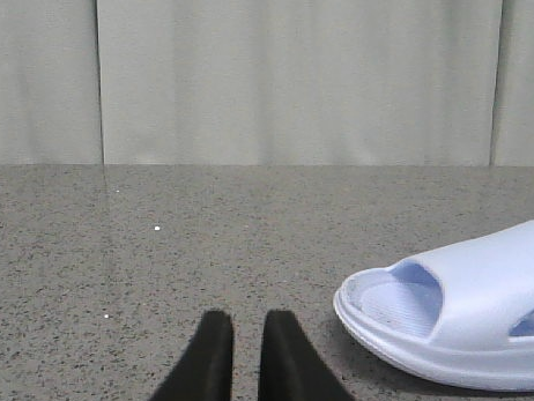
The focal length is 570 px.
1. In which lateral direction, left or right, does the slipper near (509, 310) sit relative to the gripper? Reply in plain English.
Right, judging by the image.
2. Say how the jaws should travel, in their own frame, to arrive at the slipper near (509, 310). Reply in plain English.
Shift 12.2 cm right, 7.3 cm down and 13.0 cm forward.
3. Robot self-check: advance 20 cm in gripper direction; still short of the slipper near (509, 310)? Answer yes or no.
No
